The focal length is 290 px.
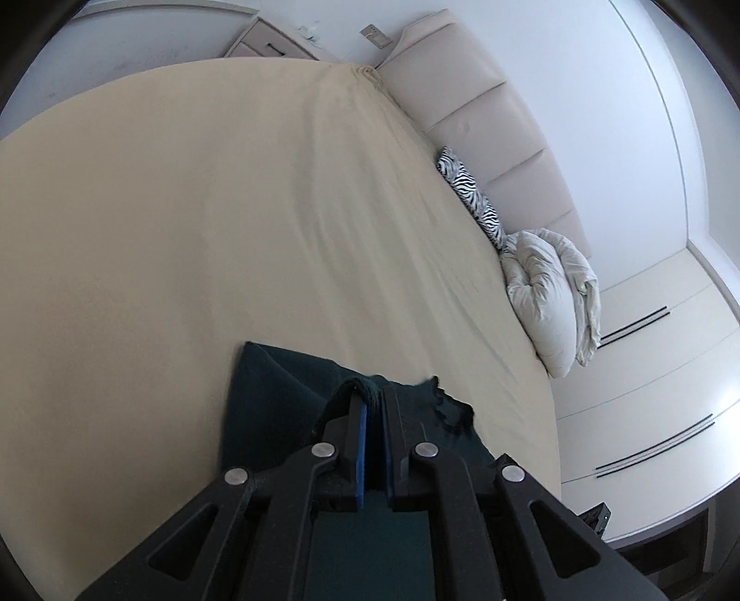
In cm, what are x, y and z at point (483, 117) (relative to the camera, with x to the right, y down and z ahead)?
(58.3, -100.6, 108.4)

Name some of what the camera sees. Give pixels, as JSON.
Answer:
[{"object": "cloth", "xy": [273, 398]}]

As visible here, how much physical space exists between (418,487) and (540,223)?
1.74 meters

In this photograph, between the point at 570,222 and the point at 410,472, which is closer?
the point at 410,472

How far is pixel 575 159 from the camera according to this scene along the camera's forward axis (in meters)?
1.14

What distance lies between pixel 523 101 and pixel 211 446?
1689 mm

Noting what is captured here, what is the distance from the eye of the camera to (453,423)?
1.026 feet

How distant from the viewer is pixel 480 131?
1.14 meters

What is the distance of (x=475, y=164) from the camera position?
1265 millimetres

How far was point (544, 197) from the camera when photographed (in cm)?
126.9

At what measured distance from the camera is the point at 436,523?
53 millimetres

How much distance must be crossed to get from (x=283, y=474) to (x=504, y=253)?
142.2cm

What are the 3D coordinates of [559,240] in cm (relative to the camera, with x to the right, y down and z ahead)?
(89.5, -35.6, 107.3)

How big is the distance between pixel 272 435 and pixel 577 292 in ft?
3.98

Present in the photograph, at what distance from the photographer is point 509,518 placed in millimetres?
50

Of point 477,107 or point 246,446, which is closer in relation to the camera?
point 246,446

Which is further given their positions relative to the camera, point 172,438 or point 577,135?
point 577,135

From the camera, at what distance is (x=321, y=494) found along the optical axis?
0.07m
